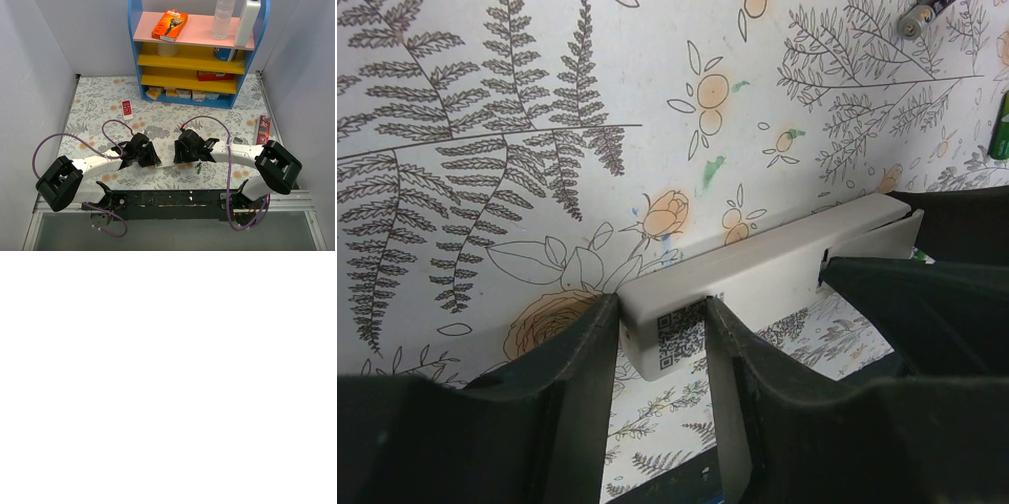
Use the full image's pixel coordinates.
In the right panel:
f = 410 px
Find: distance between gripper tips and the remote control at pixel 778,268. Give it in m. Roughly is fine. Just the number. 0.05
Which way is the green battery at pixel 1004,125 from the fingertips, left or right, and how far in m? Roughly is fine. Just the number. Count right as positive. 0.21
